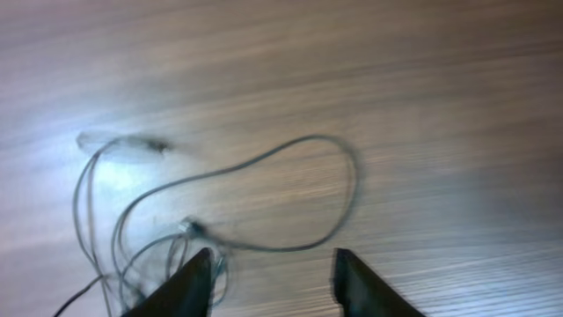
distance from the surface at (x=137, y=92) to the surface at (x=255, y=203) - 0.23 m
the surface at (x=237, y=231) depth estimate - 0.38 m
the surface at (x=387, y=205) distance to camera - 0.38 m
the surface at (x=137, y=92) range from camera - 0.40 m
the surface at (x=155, y=51) distance from lens - 0.40 m
the surface at (x=255, y=203) depth (from camera) - 0.38 m
point-to-point distance the surface at (x=237, y=231)–the surface at (x=155, y=51) - 0.27 m
